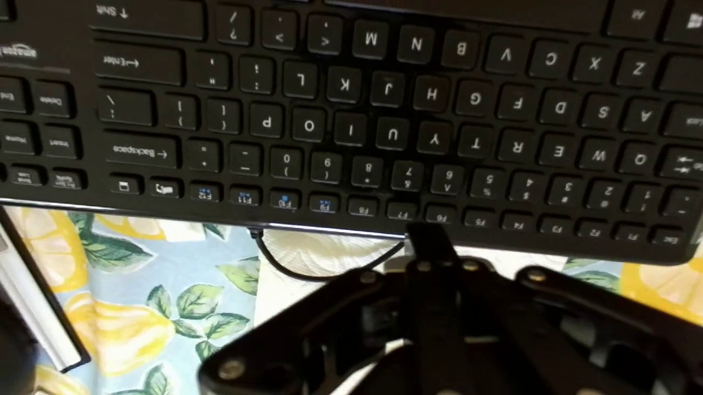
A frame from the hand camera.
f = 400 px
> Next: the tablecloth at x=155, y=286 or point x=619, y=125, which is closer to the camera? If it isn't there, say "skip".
Point x=619, y=125.
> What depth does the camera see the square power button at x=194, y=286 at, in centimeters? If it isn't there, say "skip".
skip
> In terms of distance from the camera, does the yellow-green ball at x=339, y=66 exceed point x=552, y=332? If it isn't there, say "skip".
skip
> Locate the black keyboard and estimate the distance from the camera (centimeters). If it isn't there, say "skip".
x=352, y=110, 17.6 centimeters
